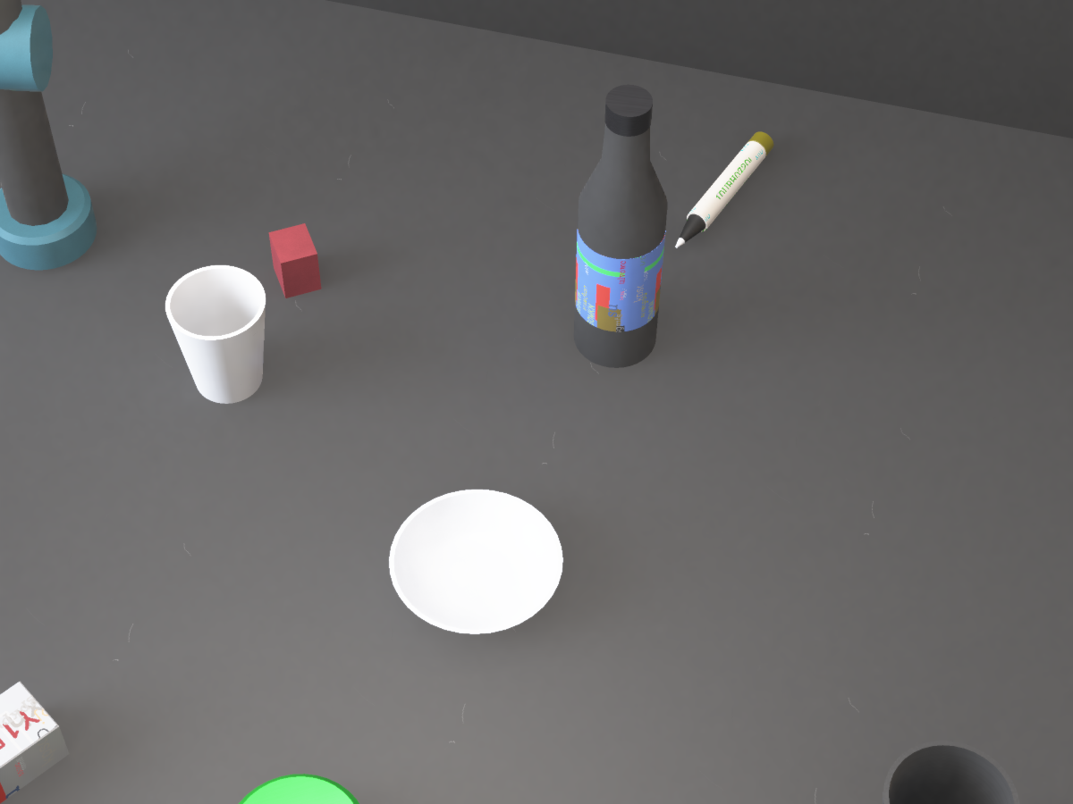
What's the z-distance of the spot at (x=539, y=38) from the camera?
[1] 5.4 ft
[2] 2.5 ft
[1]
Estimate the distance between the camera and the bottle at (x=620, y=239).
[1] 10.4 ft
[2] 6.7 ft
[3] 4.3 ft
[3]
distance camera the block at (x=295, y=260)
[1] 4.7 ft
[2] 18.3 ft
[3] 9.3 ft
[1]
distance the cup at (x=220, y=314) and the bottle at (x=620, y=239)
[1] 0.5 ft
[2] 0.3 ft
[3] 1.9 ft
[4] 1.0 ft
[4]
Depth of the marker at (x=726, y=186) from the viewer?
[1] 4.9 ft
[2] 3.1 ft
[1]
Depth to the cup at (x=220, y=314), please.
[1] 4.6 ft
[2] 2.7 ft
[1]
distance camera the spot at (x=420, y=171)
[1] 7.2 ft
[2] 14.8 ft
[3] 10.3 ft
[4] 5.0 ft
[4]
